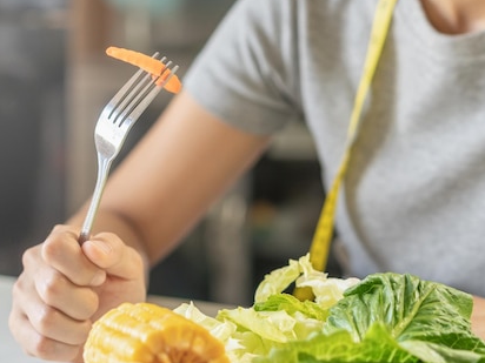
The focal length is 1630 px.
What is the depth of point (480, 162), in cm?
125.0
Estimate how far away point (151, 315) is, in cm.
80.7
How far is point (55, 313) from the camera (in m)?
0.971
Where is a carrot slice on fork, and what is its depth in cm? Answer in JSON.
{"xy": [147, 66], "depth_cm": 90.4}
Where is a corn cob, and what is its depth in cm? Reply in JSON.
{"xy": [153, 357], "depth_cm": 79.0}
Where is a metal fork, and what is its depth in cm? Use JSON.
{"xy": [121, 126], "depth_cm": 93.1}
